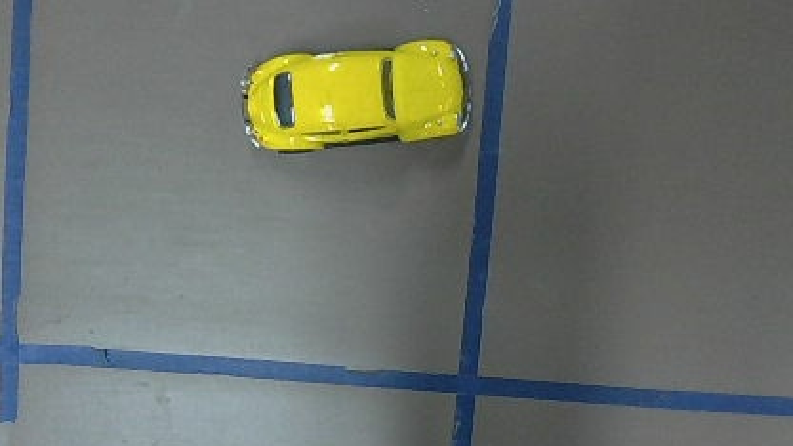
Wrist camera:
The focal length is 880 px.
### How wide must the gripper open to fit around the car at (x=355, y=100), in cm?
4.4 cm

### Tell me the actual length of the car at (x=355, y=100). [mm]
109 mm

